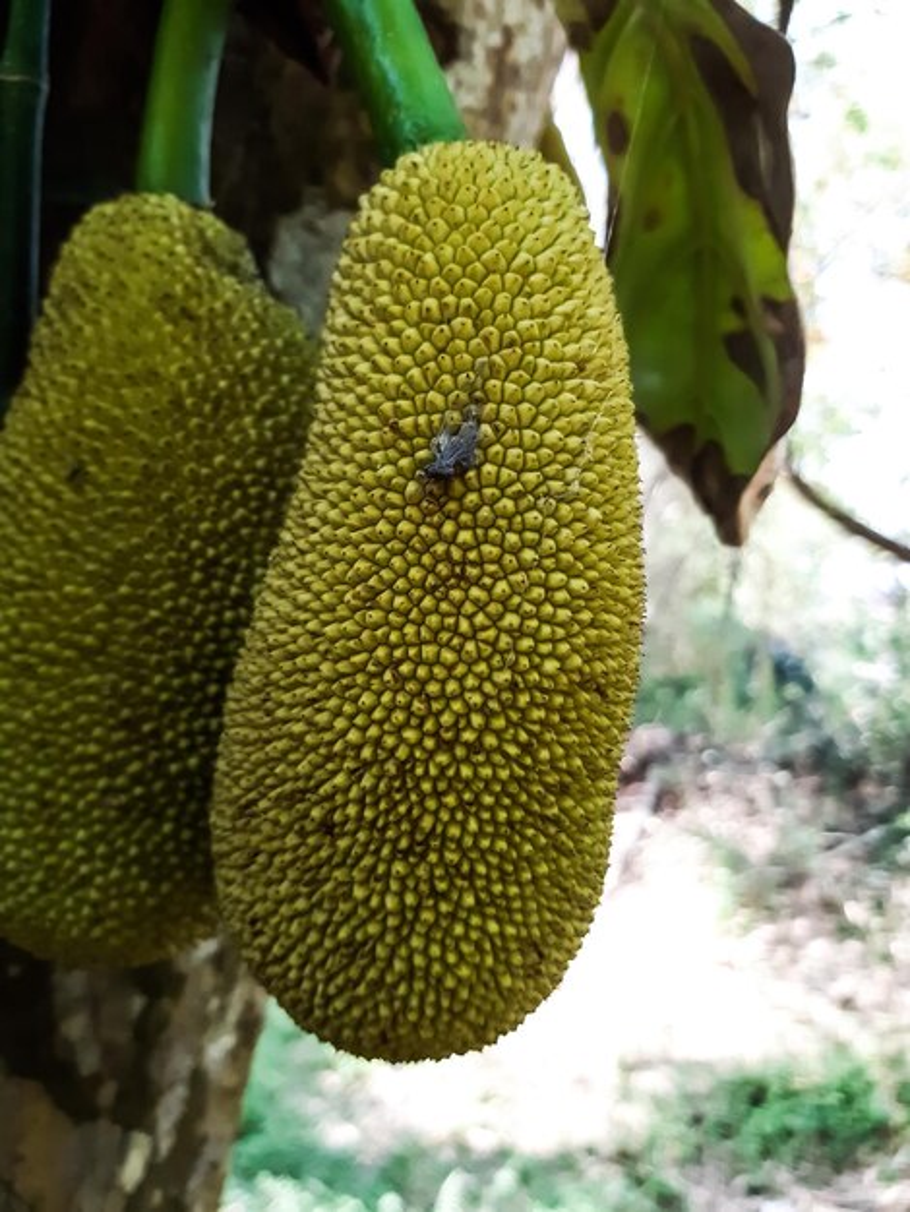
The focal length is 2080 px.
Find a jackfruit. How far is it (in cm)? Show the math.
Pixel: (438, 624)
Opposite edges: (392, 1058), (500, 151)
Span in pixels = √((500 - 392)² + (1058 - 151)²) = 913 px
Physical span ≈ 26.5 cm
Distance from the camera = focal length · physical span / span in pixels = 2080 · 26.5 / 913 = 60.4 cm
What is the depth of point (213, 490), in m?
0.660
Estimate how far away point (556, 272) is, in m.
0.610
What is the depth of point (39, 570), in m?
0.655
